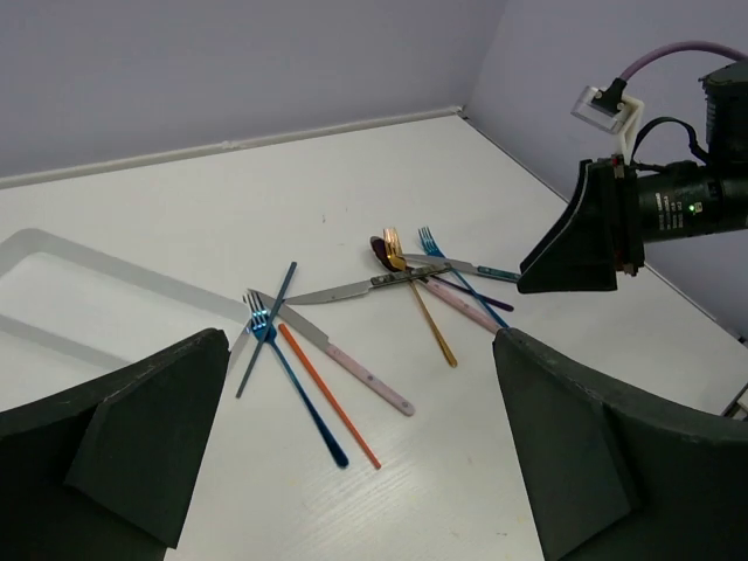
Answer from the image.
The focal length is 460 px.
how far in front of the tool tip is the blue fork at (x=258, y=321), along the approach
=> 20.7 centimeters
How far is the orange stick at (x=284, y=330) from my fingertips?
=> 37.3 centimeters
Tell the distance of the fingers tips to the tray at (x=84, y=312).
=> 43.2 centimeters
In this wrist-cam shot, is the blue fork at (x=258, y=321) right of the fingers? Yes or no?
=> no
